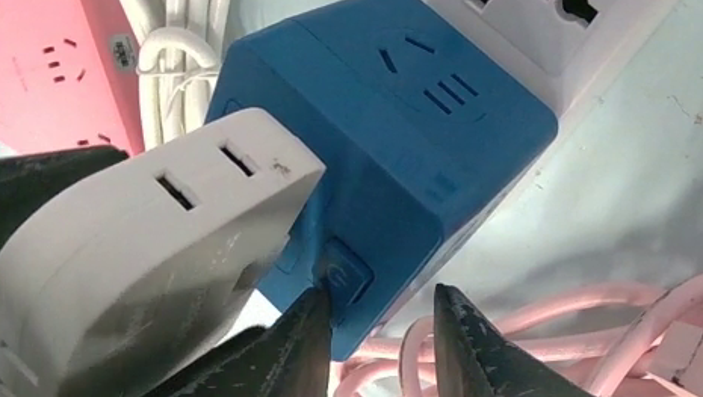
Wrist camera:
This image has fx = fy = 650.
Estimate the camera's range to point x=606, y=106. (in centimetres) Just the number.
18.4
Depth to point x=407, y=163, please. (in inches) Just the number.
5.0
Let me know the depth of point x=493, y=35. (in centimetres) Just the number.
16.6
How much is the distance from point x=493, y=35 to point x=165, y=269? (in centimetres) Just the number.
11.0
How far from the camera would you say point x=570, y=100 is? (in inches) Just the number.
6.3
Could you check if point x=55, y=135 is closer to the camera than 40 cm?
Yes
